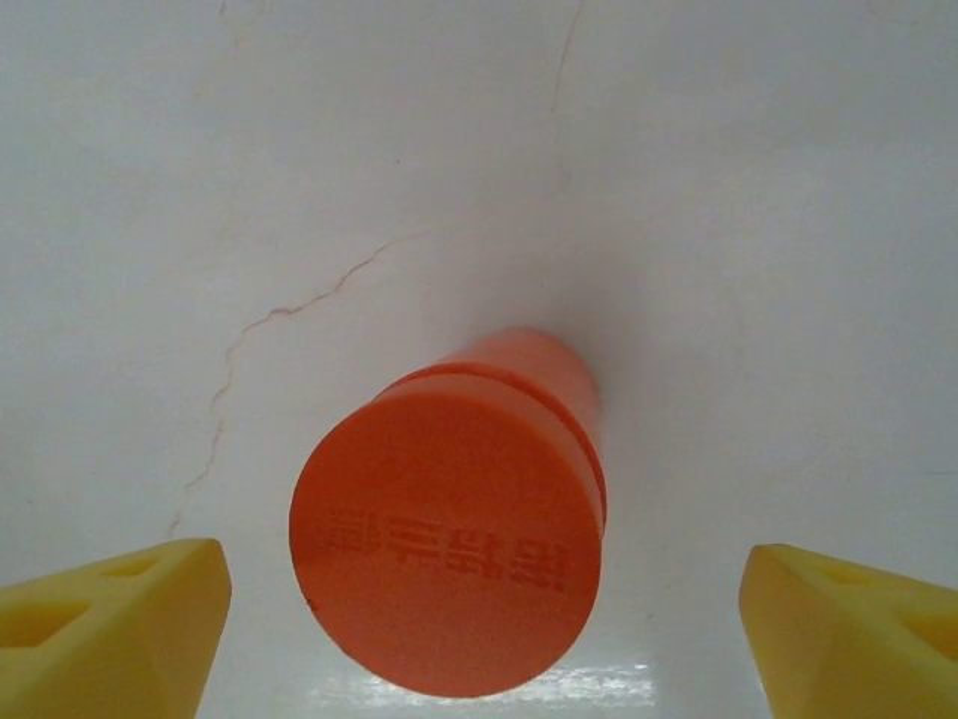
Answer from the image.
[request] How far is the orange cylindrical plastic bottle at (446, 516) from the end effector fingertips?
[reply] Distance from the claw tips to the orange cylindrical plastic bottle at (446, 516) is estimated at 13 mm.
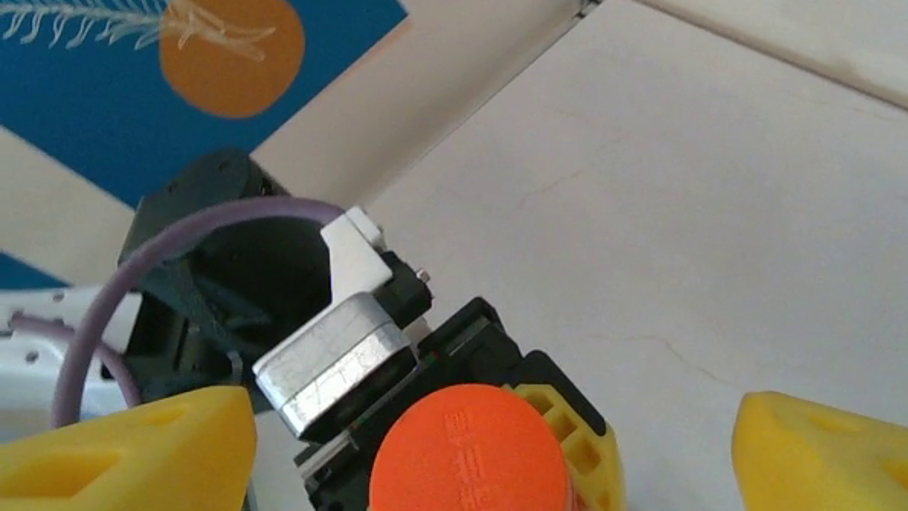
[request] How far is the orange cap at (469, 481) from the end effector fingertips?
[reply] Distance from the claw tips to the orange cap at (469, 481) is estimated at 62 mm.
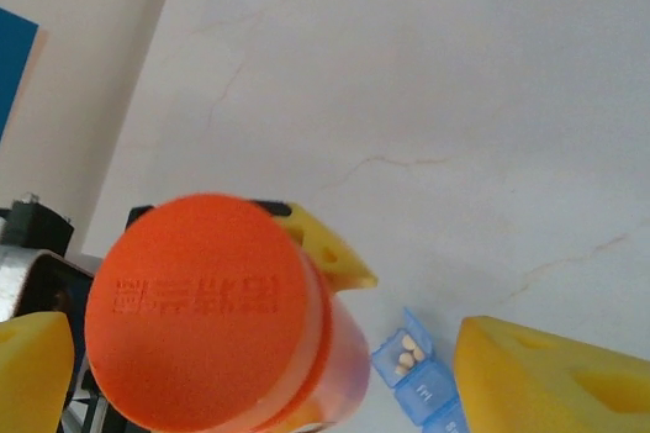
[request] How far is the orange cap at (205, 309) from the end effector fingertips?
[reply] Distance from the claw tips to the orange cap at (205, 309) is estimated at 13 mm.
